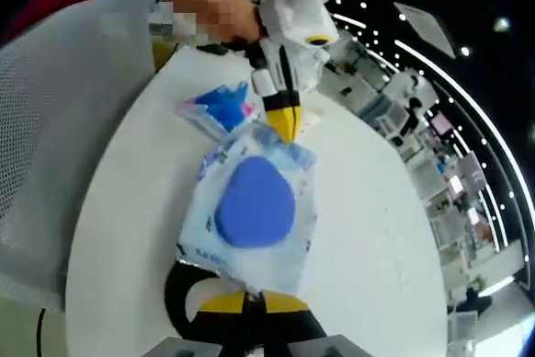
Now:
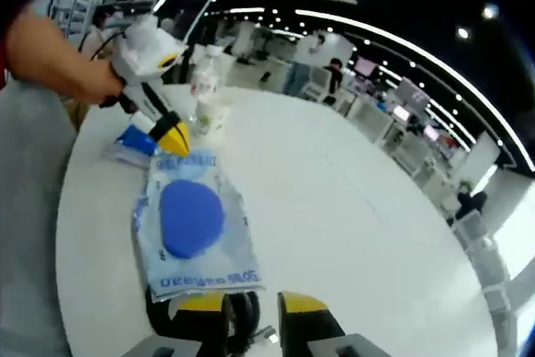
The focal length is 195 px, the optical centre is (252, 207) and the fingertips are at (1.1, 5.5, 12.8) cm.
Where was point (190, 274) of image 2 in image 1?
[230, 263]
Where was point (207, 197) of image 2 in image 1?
[284, 197]
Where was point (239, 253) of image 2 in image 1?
[286, 272]
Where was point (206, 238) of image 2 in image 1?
[261, 239]
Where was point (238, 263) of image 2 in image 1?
[281, 281]
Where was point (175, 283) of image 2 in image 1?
[213, 259]
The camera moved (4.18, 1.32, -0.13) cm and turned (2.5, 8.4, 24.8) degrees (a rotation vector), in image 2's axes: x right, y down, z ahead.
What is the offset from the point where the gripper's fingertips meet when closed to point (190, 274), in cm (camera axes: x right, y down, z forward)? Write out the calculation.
Same point in image 1: (230, 263)
Lens distortion: too large to triangulate
Estimated depth ≈ 17.0 cm
Right of the camera ≈ -5.9 cm
Down from the camera ≈ 6.4 cm
Offset = (right, down, depth) − fingertips = (-5.9, 6.4, 17.0) − (1.1, 5.5, 12.8) = (-7.0, 0.9, 4.2) cm
Between the fingers? no
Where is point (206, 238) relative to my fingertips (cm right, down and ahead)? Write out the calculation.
Same point in image 1: (261, 239)
Lens distortion: small
Without the rotation = (261, 239) rotated by (-2.5, -8.4, -24.8) degrees = (248, 247)
Disparity in x = 248 − 206 = 42 px
Pixels from centre = 248 − 252 = -4 px
Depth = (focal length × move right − pixels from centre × move ahead) / disparity = (195 × 4.18 − (-4) × (-0.13)) / 42 = (815.1 − 0.52) / 42 = 814.58 / 42 = 19.4 cm
Right of the camera ≈ -4.8 cm
Down from the camera ≈ 3.2 cm
Offset = (right, down, depth) − fingertips = (-4.8, 3.2, 19.4) − (1.1, 5.5, 12.8) = (-5.9, -2.3, 6.6) cm
Between the fingers? no
